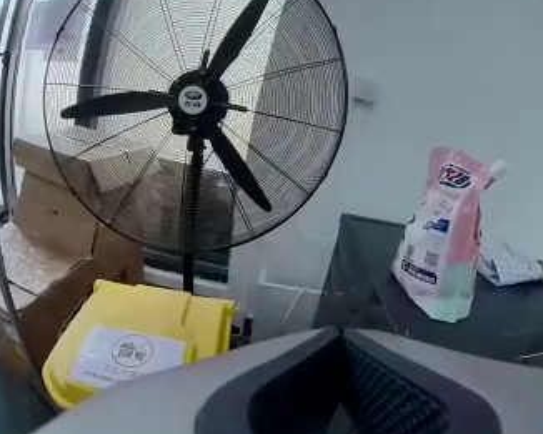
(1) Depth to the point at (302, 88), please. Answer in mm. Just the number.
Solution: 602
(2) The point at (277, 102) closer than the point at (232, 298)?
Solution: yes
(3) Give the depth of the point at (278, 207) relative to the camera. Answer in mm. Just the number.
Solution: 699
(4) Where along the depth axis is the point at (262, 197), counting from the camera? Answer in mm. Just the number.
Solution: 679
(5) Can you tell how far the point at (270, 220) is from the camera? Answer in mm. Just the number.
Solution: 706
